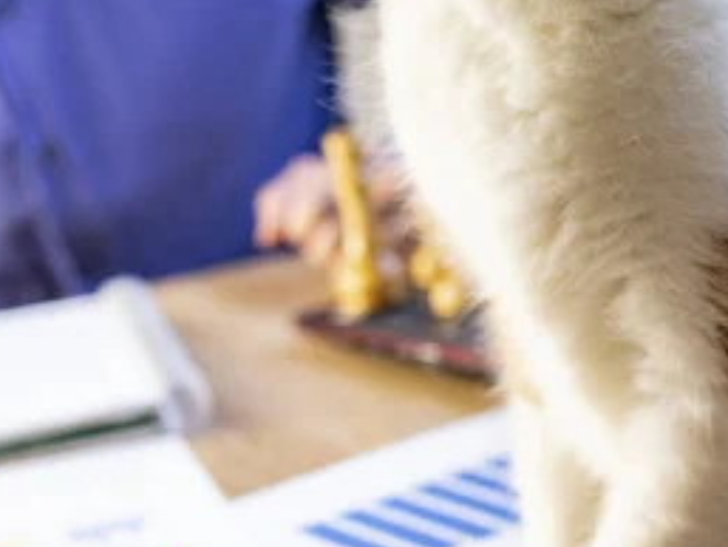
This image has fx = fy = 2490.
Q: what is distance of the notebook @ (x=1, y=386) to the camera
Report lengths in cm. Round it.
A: 120 centimetres
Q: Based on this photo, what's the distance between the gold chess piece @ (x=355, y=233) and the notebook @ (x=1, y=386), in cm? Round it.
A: 21 centimetres
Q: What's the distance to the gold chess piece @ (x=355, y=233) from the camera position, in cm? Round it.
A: 128 centimetres
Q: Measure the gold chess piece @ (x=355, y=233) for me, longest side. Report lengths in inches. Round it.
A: 4 inches
